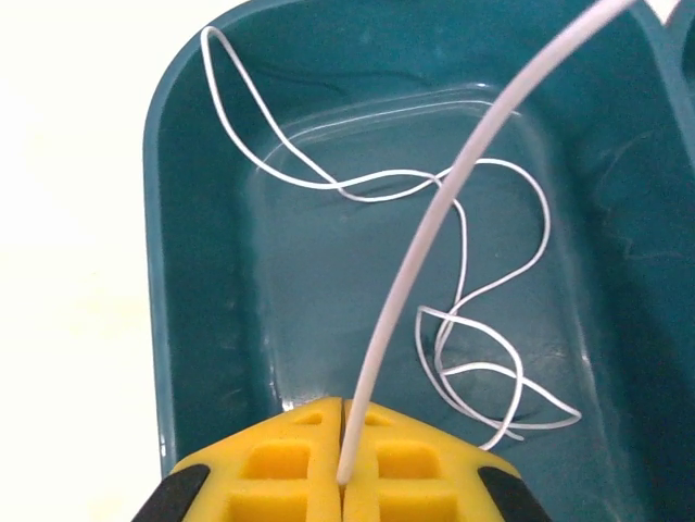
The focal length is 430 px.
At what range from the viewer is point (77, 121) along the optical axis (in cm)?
21.8

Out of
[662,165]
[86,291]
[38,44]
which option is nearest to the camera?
[662,165]

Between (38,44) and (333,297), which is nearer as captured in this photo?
(333,297)

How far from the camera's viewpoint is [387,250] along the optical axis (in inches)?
7.35

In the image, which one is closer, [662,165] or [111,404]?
[662,165]

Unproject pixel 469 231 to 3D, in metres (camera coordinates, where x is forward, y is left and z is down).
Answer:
(0.184, -0.056, -0.014)

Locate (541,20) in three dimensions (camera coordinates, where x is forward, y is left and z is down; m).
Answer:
(0.148, -0.070, -0.085)

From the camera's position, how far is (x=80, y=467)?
0.618 ft

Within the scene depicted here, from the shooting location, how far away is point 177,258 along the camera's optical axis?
139 millimetres

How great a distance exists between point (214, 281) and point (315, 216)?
56 millimetres

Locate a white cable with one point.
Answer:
[434,218]

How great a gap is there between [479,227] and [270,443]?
141 mm

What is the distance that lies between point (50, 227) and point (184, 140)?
10.9 centimetres

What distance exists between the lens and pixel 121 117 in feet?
0.707

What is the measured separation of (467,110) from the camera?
0.623ft

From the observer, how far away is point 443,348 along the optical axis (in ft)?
0.583

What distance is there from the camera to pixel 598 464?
0.163m

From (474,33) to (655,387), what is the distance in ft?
0.465
